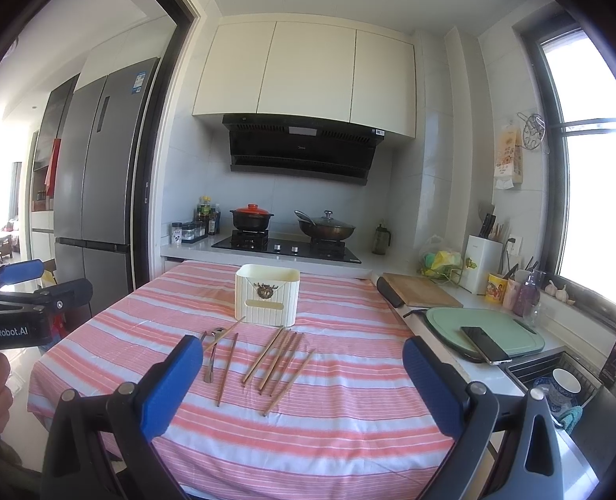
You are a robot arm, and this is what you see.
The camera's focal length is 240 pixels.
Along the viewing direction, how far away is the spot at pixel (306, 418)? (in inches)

I'd estimate 12.3 inches.

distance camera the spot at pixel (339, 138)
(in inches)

Around 51.6 inches.

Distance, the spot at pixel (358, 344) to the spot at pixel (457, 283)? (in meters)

I get 0.734 meters.

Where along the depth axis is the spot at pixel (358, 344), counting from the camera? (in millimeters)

Maybe 551 millimeters.

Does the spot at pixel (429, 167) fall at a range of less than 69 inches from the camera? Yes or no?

Yes.

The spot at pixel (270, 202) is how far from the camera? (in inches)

Its depth is about 63.0 inches.

